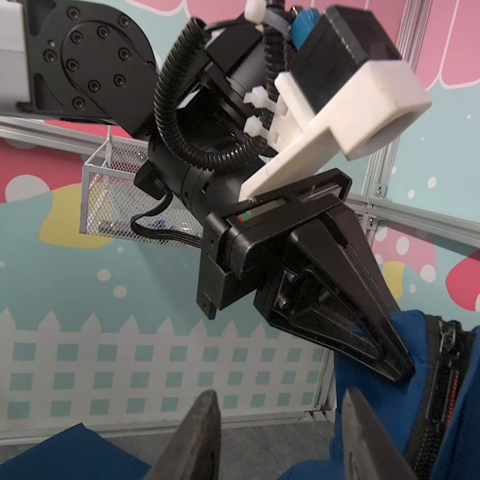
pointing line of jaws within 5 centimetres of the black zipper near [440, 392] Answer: no
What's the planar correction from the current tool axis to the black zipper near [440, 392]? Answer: right by 6.3 centimetres and down by 2.7 centimetres
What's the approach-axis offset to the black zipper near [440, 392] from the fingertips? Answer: approximately 3.0 centimetres
